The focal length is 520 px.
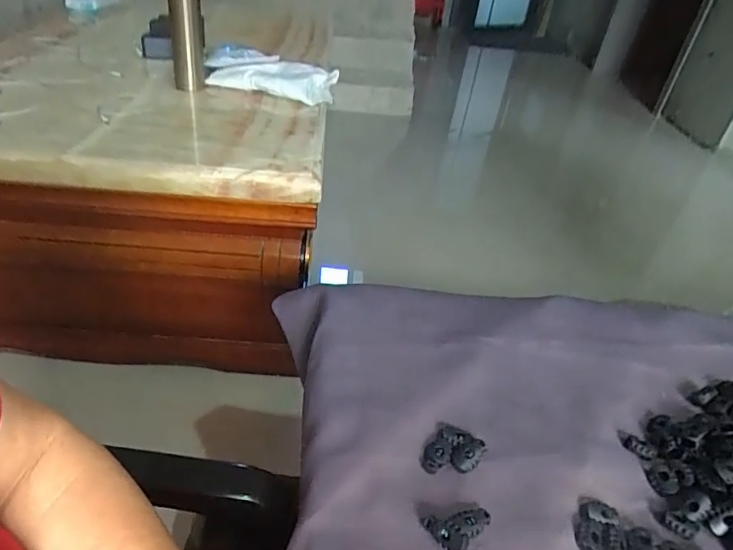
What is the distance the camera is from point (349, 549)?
31.7cm

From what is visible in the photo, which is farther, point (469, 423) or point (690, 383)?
point (690, 383)

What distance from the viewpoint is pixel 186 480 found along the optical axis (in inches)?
14.45

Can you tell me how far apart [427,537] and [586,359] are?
24.6 cm

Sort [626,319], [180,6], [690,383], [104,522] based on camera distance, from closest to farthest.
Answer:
1. [104,522]
2. [690,383]
3. [626,319]
4. [180,6]

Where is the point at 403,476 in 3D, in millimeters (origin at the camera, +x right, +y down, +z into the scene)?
(25, 144, 370)

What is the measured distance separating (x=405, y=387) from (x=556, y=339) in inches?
6.42

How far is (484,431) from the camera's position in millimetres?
413

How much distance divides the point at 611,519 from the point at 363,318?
0.249 m

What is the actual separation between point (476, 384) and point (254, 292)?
0.631 metres

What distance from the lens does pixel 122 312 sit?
1.043 metres

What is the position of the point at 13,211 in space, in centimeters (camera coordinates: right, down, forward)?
(-65.0, -11.8, 90.7)

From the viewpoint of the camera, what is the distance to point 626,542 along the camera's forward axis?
352 millimetres

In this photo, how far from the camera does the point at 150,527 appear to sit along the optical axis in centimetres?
26.3

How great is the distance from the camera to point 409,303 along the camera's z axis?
1.769ft

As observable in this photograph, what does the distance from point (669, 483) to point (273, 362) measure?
848 millimetres

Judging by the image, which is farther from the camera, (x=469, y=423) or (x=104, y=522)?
(x=469, y=423)

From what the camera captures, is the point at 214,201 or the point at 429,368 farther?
the point at 214,201

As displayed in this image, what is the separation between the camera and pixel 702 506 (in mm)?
379

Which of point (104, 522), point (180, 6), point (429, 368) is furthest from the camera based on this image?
point (180, 6)

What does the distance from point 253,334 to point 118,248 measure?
31.7 centimetres

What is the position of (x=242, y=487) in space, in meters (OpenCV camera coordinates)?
(-0.093, 0.158, 0.373)

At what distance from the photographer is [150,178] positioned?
84.8 centimetres
